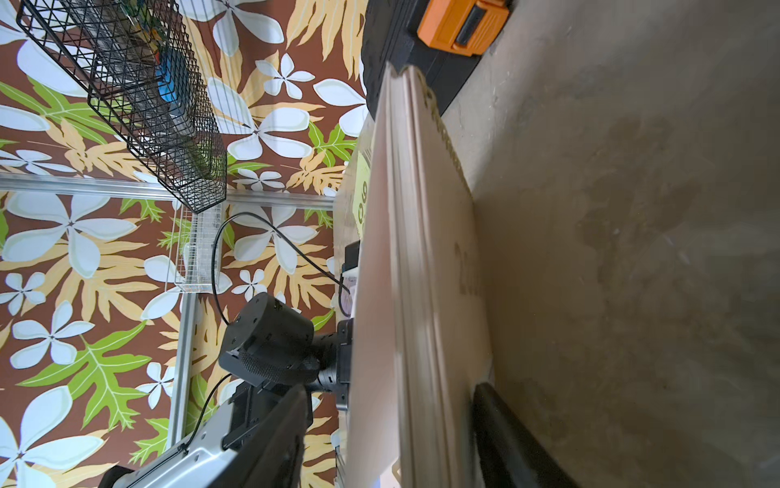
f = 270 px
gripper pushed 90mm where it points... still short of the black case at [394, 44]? yep
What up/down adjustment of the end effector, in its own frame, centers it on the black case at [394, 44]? 122mm up
